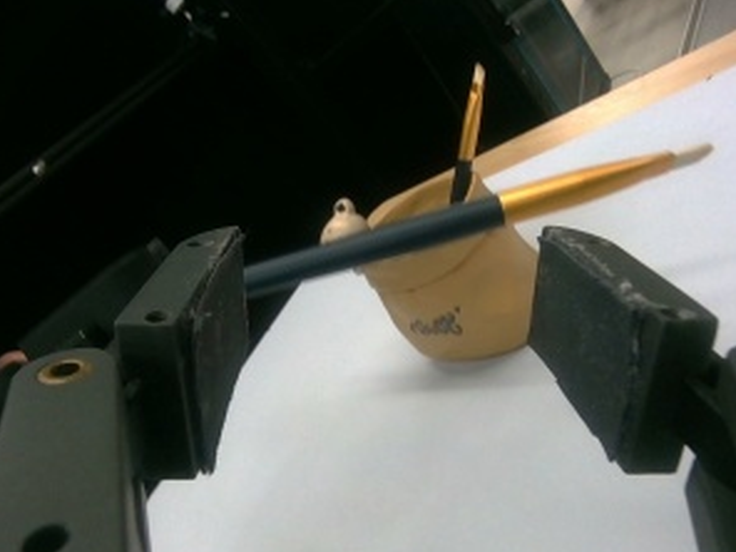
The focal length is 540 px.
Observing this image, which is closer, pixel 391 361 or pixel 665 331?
pixel 665 331

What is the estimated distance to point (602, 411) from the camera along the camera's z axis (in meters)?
0.089

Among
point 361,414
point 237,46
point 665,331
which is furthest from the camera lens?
point 237,46

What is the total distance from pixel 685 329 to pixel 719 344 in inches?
5.93

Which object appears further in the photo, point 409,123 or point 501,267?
point 409,123

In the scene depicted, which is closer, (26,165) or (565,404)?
(565,404)

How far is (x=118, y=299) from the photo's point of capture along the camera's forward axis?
0.386 ft

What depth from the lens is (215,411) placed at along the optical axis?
0.085 meters

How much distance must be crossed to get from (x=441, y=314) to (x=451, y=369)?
0.046 meters

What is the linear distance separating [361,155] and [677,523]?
136.8 cm

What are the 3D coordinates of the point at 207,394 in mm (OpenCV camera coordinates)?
(-24, 18, 81)

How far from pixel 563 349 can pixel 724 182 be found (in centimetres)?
21.2

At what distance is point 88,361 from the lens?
71 millimetres

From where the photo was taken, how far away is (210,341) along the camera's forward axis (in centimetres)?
8.3

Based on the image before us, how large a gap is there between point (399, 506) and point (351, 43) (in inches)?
50.04

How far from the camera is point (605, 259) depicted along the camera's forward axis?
0.094m

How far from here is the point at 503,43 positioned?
1414mm

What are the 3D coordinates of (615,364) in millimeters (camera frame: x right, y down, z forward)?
(38, 14, 84)

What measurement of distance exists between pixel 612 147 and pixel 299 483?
286 millimetres

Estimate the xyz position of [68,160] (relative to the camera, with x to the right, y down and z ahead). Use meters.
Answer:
(-0.586, -0.226, 1.038)

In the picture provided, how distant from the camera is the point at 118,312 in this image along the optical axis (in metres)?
0.118

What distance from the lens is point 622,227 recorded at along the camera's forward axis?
0.285 m

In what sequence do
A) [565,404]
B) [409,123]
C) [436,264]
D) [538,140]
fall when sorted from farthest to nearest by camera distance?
[409,123] > [538,140] > [436,264] > [565,404]
